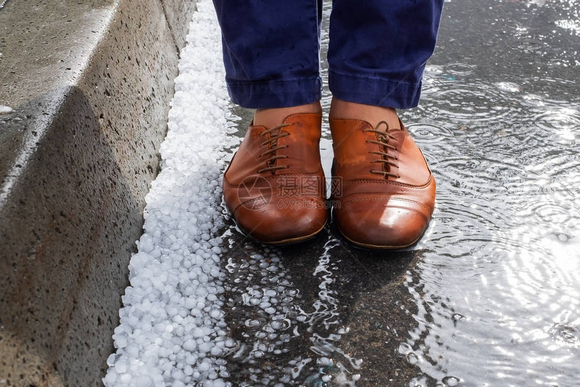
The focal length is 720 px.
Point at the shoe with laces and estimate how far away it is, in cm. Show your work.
Pixel: (380, 184)
Endpoints: (361, 121), (400, 248)
Span in the image = √((400 - 361)² + (248 - 121)²) = 133 px
True span ≈ 14.2 cm
Distance = focal length × true span / span in the image = 720 × 14.2 / 133 = 76.9 cm
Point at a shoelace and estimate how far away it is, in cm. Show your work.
Pixel: (384, 150)
Endpoints: (379, 122), (388, 177)
Span in the image = √((388 - 379)² + (177 - 122)²) = 56 px
True span ≈ 6.1 cm
Distance = focal length × true span / span in the image = 720 × 6.1 / 56 = 78.4 cm
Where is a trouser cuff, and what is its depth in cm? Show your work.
Pixel: (275, 92)
Endpoints: (229, 95), (321, 90)
Span in the image = √((321 - 229)² + (95 - 90)²) = 92 px
True span ≈ 10.1 cm
Distance = focal length × true span / span in the image = 720 × 10.1 / 92 = 79.0 cm
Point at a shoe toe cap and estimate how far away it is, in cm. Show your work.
Pixel: (383, 221)
Endpoints: (336, 219), (428, 222)
Span in the image = √((428 - 336)² + (222 - 219)²) = 92 px
True span ≈ 9.5 cm
Distance = focal length × true span / span in the image = 720 × 9.5 / 92 = 74.3 cm
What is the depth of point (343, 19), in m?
0.762
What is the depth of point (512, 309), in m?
0.688
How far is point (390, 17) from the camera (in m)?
0.742
